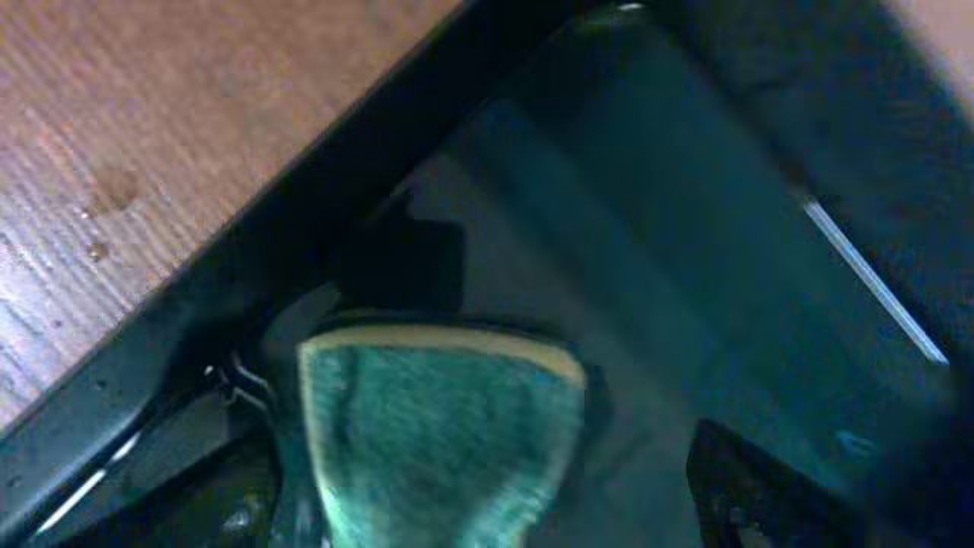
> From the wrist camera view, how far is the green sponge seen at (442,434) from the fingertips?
I'd put it at 10mm.
